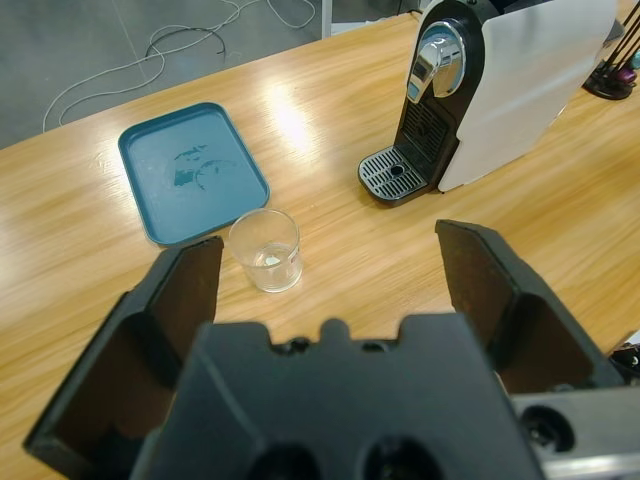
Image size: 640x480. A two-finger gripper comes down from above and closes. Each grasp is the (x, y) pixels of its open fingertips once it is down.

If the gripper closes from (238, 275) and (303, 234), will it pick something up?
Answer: Yes

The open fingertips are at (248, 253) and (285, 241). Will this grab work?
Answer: No

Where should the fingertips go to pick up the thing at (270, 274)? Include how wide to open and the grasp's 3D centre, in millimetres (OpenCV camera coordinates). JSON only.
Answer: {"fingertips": [[229, 260], [303, 234]], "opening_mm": 90, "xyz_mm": [-70, -14, 348]}

